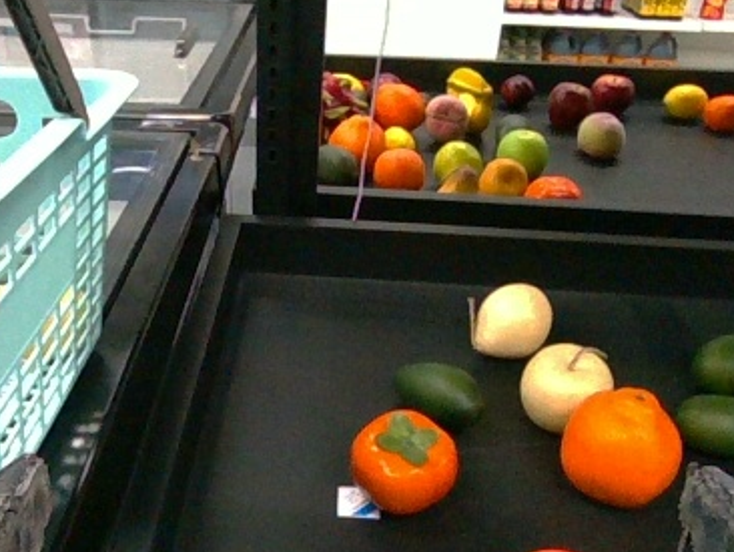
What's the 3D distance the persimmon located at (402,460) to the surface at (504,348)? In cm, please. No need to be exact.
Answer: 26
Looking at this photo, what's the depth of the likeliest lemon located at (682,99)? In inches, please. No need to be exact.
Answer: 68
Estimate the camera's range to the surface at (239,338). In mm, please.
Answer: 864
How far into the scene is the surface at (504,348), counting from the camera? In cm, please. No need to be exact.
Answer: 86
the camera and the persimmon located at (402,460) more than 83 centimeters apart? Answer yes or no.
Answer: No.
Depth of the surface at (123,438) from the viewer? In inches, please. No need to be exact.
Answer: 21
